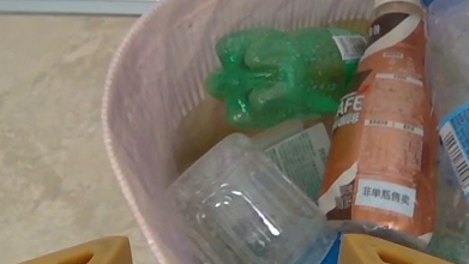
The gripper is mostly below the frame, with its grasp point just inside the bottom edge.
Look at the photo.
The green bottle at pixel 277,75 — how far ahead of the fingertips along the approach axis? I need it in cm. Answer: 17.3
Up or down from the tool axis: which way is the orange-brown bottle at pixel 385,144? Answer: down
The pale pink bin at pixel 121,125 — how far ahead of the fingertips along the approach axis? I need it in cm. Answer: 11.8
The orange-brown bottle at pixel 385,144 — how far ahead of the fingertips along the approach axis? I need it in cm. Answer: 13.6
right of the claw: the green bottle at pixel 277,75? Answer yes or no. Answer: yes
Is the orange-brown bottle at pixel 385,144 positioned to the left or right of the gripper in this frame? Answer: right
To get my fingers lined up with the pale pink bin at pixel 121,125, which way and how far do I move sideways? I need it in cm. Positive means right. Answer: -5.3
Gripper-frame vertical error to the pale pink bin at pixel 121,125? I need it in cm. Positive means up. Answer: -4.2
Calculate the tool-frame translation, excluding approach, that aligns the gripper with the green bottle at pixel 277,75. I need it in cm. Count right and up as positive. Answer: (2.3, -4.1)
